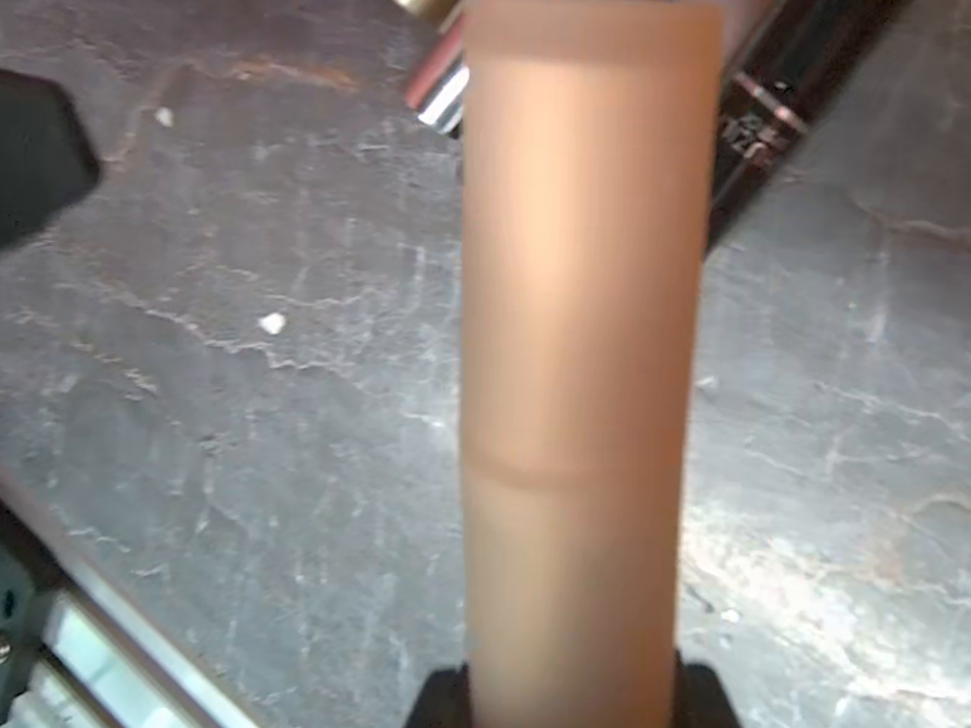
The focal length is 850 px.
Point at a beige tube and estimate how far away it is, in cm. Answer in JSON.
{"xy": [596, 70], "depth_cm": 6.1}
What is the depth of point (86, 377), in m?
0.31
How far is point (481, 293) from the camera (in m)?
0.07
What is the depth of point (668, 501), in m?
0.07
